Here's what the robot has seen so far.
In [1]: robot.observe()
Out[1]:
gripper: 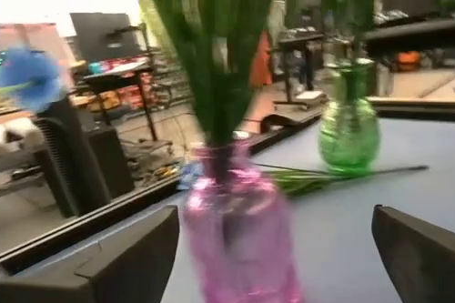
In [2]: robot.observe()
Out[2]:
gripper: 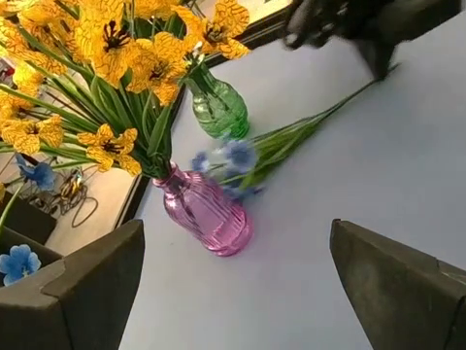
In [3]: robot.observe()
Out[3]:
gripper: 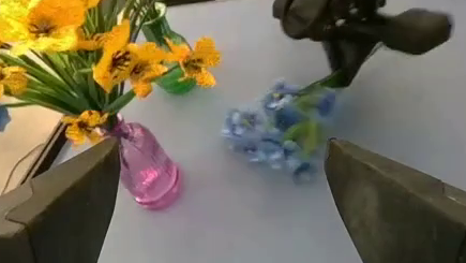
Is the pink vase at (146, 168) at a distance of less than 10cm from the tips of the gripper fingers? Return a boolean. false
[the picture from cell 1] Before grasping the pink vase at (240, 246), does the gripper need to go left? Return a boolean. true
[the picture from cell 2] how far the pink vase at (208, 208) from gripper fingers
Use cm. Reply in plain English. roughly 21.9cm
